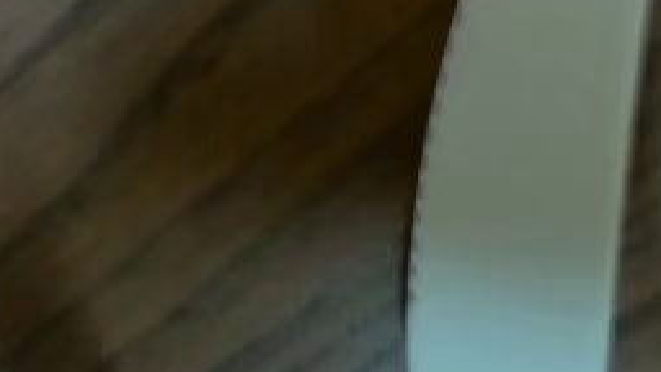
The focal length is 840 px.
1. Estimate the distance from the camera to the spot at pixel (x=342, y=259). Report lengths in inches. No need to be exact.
~4 in.
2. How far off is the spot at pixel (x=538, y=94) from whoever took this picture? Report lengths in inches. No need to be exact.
~4 in.
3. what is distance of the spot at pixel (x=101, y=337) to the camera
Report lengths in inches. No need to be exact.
~4 in.
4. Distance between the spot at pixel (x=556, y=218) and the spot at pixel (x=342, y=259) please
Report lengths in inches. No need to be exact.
~1 in.
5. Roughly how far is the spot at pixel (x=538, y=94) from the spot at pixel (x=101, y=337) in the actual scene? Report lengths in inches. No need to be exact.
~2 in.
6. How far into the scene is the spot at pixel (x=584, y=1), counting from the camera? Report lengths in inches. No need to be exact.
~3 in.
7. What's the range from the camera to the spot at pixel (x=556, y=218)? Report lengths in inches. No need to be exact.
~4 in.
